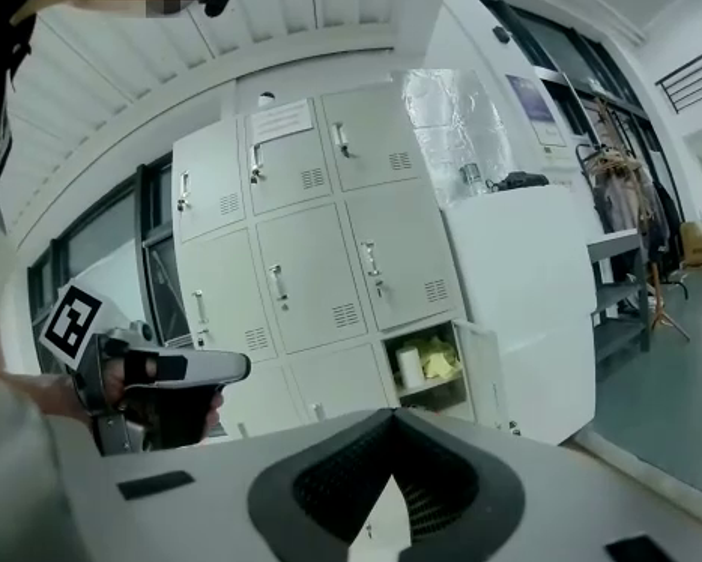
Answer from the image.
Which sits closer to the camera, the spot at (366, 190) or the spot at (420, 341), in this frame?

the spot at (366, 190)

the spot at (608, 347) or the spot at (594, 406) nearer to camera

the spot at (594, 406)

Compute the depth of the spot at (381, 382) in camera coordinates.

66.5 centimeters

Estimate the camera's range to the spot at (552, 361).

55.8 centimeters

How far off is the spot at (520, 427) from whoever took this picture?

55.3 centimeters

